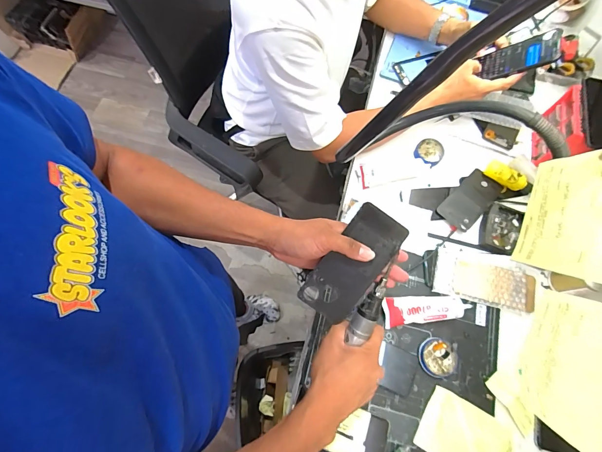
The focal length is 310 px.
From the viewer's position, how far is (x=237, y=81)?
2.476ft

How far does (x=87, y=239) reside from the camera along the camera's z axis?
0.592 ft

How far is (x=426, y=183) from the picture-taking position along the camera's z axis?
2.204ft

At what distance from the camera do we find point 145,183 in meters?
0.376

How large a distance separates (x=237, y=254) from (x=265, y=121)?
74.3 centimetres

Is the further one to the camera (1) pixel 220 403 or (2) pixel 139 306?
(1) pixel 220 403

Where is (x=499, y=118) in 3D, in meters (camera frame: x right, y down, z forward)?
(0.445, -0.241, 0.698)

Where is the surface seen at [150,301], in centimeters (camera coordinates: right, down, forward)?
(-10.6, 5.3, 22.0)

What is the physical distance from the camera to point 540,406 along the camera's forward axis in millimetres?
244

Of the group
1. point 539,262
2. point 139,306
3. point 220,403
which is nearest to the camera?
point 139,306

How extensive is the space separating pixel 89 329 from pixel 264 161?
0.768m

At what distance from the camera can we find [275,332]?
1309 mm

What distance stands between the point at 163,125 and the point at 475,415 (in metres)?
1.719

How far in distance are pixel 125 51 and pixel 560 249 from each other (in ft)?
6.855

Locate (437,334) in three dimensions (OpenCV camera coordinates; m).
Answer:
(0.250, 0.200, 0.575)

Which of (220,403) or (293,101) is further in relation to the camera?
(293,101)

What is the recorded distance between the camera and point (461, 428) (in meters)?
0.529

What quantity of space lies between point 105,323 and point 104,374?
28 millimetres

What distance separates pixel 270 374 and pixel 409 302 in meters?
0.657

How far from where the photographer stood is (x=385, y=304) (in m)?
0.573

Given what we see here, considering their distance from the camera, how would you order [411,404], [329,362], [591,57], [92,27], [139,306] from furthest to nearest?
[92,27]
[591,57]
[411,404]
[329,362]
[139,306]

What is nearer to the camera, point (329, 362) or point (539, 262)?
point (539, 262)

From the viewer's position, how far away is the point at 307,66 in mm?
546
